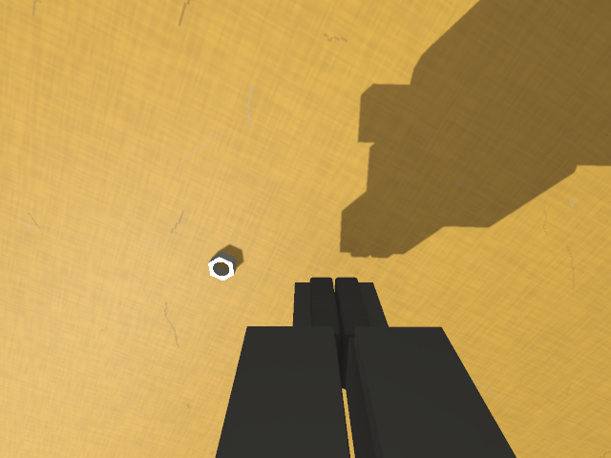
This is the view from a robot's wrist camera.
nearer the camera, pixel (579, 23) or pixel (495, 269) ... pixel (579, 23)
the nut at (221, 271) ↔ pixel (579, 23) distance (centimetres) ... 15
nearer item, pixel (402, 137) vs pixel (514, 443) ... pixel (402, 137)
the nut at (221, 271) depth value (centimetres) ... 13
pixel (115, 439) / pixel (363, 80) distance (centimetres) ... 23
